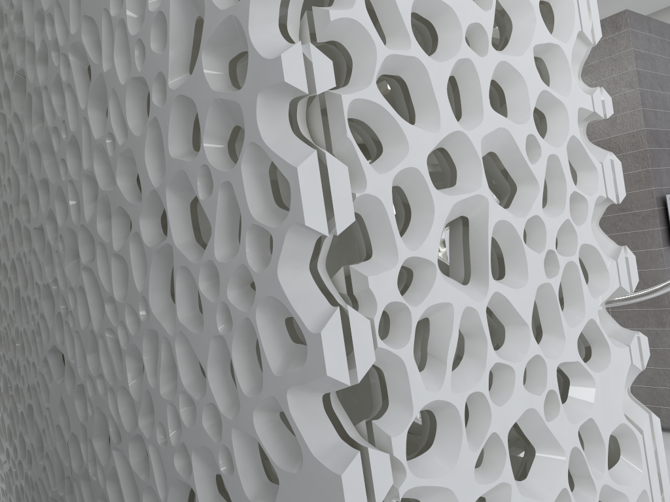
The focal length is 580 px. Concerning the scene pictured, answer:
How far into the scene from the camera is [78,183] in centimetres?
208

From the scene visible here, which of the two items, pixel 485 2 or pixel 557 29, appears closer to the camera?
pixel 485 2

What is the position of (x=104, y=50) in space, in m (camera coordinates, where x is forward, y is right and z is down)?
(1.75, -0.70, -0.61)

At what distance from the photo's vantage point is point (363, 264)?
46.2 inches

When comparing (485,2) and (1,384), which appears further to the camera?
(1,384)

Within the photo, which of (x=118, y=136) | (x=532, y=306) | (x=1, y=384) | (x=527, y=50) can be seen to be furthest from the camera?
(x=1, y=384)

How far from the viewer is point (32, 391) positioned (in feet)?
10.3

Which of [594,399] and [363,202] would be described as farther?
[594,399]

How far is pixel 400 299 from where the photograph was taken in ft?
3.84

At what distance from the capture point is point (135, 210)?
167 centimetres

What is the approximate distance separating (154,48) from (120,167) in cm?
43

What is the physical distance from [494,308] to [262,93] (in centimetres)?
76

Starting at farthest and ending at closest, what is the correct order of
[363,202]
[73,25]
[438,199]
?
[73,25] > [438,199] > [363,202]

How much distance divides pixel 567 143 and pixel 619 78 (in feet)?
8.79

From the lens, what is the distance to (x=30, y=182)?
8.73ft

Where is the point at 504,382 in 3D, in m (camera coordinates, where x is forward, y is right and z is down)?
(1.39, 0.41, 0.32)

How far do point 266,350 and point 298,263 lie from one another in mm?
206

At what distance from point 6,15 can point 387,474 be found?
9.02 ft

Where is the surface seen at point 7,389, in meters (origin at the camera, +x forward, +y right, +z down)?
(3.85, -2.17, 0.92)

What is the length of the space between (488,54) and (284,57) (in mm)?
629

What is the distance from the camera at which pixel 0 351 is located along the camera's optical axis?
3.79 meters

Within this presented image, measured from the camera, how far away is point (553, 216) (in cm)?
157

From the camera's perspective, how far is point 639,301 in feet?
10.3
